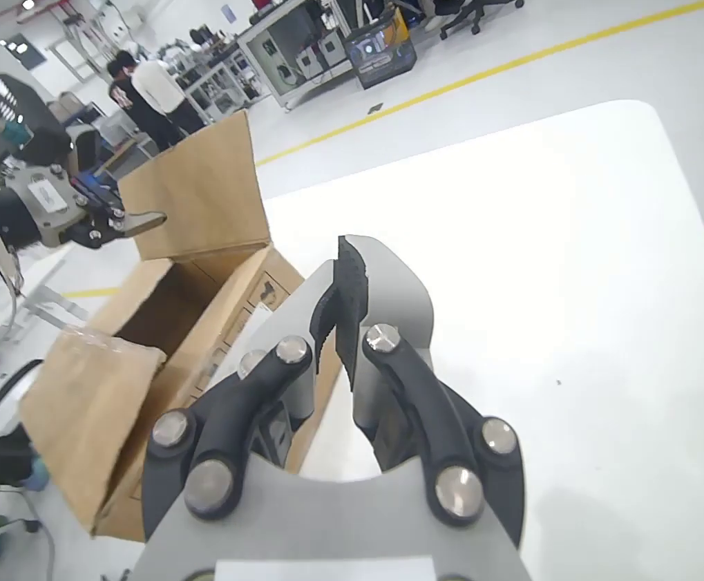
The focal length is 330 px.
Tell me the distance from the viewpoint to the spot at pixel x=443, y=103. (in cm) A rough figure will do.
192 cm
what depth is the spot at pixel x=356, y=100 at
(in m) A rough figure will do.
2.69 m
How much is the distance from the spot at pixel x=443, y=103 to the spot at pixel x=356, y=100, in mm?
1043 mm
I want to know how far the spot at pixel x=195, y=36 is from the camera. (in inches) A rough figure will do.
181 in
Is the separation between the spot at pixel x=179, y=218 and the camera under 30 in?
yes
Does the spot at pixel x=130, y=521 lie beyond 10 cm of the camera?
yes
